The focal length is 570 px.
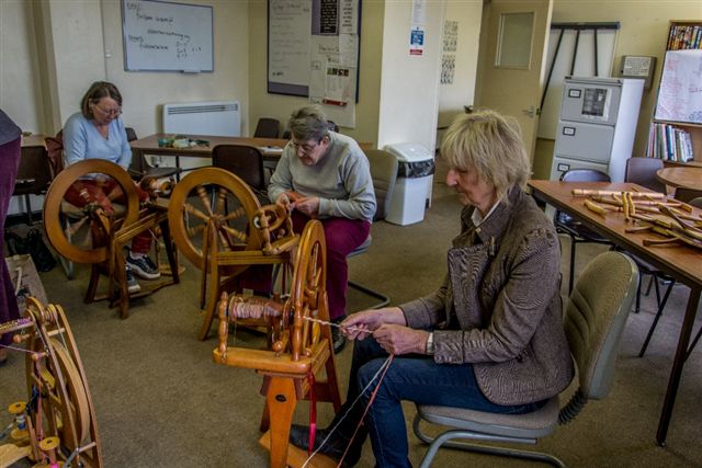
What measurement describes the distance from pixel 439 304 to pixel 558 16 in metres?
4.62

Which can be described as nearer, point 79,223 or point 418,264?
point 79,223

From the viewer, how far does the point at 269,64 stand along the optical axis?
5.27 m

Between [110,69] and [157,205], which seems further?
[110,69]

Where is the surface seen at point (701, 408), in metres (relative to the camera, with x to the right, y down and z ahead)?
(1.40, 0.70, 2.29)

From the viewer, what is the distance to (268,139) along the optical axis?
453 centimetres

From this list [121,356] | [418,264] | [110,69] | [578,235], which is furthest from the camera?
[110,69]

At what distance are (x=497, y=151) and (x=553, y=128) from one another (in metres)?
4.52

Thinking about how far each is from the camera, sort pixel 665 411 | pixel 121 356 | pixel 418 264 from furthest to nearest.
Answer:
pixel 418 264, pixel 121 356, pixel 665 411

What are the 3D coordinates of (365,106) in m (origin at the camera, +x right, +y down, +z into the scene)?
(0.12, -1.01, 4.57)

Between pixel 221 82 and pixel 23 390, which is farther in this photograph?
pixel 221 82

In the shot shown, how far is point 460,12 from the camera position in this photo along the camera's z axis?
222 inches

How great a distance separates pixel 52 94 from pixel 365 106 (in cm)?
230

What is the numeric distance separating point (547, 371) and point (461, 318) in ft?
0.80

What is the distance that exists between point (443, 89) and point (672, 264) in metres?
4.34

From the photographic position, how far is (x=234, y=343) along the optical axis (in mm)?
2633

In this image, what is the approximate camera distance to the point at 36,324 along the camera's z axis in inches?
58.4

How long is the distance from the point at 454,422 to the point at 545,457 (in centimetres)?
67

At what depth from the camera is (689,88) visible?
14.8 ft

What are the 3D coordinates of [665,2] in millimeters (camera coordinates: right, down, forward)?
(2577, -1898, 4703)

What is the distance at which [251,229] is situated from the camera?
7.97 ft

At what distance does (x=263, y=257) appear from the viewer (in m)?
2.35

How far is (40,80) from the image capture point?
4.17 metres
